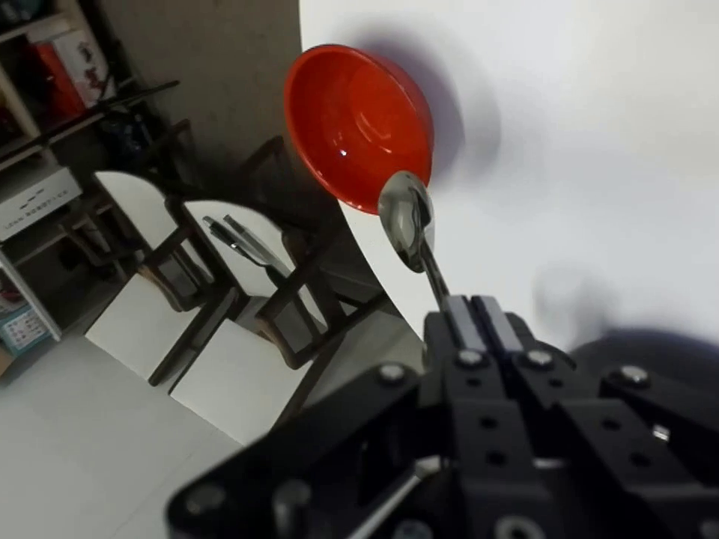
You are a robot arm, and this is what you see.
Estimate how far from the lens the spot at (x=383, y=133) is. In centimeters, please. No need to be exact. Digits only.

54

Compute the norm of the vector from the red bowl at (x=356, y=124) to the spot at (x=243, y=471). In centimeters, please. No need to be exact. Digits only.

49

More than 39 centimeters between the camera and the red bowl at (x=356, y=124)?

yes

Measure the straight-line distance from the spot at (x=383, y=133) to the spot at (x=684, y=269). In centimeters, please. No need to be exact. Digits only.

29

